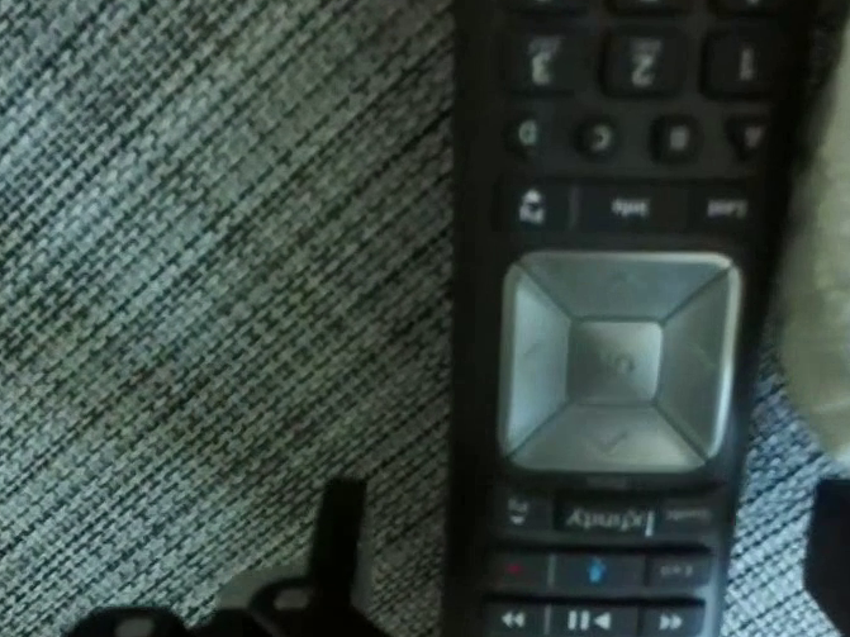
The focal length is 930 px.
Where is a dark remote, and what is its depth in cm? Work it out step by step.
Location: (631, 62)
Edges: (453, 328), (756, 334)
Span in pixels = √((756 - 453)² + (334 - 328)²) = 303 px
Physical span ≈ 4.3 cm
Distance = focal length · physical span / span in pixels = 930 · 4.3 / 303 = 13.2 cm
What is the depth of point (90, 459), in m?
0.17
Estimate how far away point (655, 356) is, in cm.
13.4
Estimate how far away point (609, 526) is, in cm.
14.4
